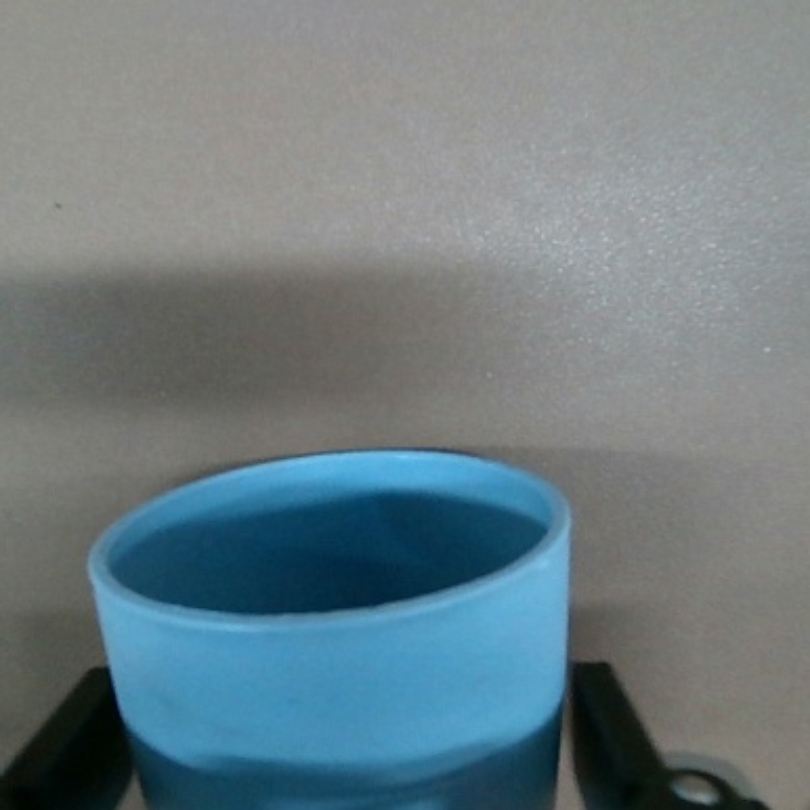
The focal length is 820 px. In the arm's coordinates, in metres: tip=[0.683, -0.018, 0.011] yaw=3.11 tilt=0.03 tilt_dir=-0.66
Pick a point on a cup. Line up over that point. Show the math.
Cup: pixel (338, 670)
Going straight down, the gripper lands at: (352, 685)
Gap right in the picture ≈ 0.002 m
Gap up in the picture ≈ 0.026 m
Picture right, in the arm's axes = (cos(yaw), sin(yaw)) = (cos(3.11), sin(3.11)) = (-1.000, 0.032)
Picture up, in the arm's axes = (-sin(yaw), cos(yaw)) = (-0.032, -1.000)
Move = gap right × picture right + gap up × picture up = 0.002 × (-1.000, 0.032) + 0.026 × (-0.032, -1.000) = (-0.003, -0.026) m
Goal = tip + move = (0.683, -0.018) + (-0.003, -0.026) = (0.680, -0.044) m
Distance to move = √((-0.003)² + (-0.026)²) = 0.026 m
Lined up already (within 0.02 m)? 0.026 ≥ 0.02, so no
